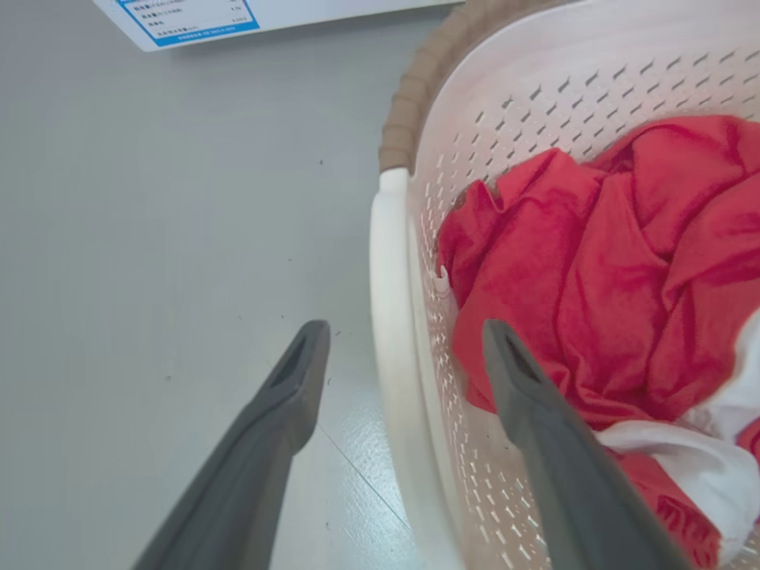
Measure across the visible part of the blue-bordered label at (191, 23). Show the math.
True size ≈ 7.0 cm
Edge pixels: (137, 23), (256, 23)
Size in pixels = 256 − 137 = 119 px
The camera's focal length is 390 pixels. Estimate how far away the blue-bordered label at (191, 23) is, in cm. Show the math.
Depth = focal length × true size / size in pixels = 390 × 7.0 / 119 = 22.9 cm
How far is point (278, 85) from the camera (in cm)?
29.3
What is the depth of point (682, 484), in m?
0.141
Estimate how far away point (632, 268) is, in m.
0.194
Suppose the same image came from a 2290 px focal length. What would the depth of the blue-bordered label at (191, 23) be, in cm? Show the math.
Depth = focal length × true size / size in pixels = 2290 × 7.0 / 119 = 134.7 cm
